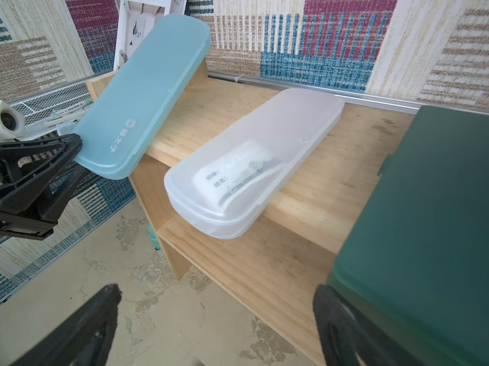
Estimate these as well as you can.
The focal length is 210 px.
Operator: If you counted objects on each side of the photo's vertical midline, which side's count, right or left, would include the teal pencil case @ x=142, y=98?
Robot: left
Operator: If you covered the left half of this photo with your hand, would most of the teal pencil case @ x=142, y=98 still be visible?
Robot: no
